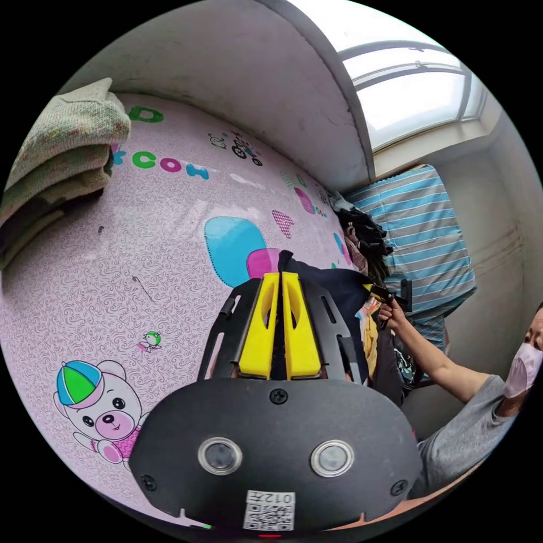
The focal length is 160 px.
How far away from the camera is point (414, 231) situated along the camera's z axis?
1179 mm

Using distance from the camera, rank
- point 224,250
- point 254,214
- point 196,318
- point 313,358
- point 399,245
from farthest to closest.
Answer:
point 399,245 > point 254,214 > point 224,250 > point 196,318 > point 313,358

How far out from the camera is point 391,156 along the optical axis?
3.854 feet

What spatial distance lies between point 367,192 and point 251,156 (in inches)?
59.71

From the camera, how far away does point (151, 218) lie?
7.90 inches

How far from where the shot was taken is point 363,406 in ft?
0.132

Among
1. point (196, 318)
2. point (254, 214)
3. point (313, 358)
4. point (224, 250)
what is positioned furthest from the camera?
point (254, 214)

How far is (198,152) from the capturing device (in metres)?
0.313

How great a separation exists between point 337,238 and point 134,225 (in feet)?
3.438

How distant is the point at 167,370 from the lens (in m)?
0.158

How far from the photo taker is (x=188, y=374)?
175 mm

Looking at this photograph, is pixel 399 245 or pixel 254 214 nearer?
pixel 254 214

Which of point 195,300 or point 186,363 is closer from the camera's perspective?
point 186,363

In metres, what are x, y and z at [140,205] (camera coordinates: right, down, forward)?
(-0.216, -0.112, 0.188)

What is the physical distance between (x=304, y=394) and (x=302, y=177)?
1.125m

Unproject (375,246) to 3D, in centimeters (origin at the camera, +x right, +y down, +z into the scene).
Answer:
(72.3, -20.9, 100.0)

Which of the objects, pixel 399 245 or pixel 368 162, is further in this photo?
pixel 399 245

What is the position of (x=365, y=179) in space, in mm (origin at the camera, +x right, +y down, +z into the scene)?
(973, -1027, 1364)

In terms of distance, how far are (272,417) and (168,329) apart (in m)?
0.201

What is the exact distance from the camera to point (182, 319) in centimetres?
20.0

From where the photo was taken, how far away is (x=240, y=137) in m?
0.513

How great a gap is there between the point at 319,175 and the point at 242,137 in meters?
0.855
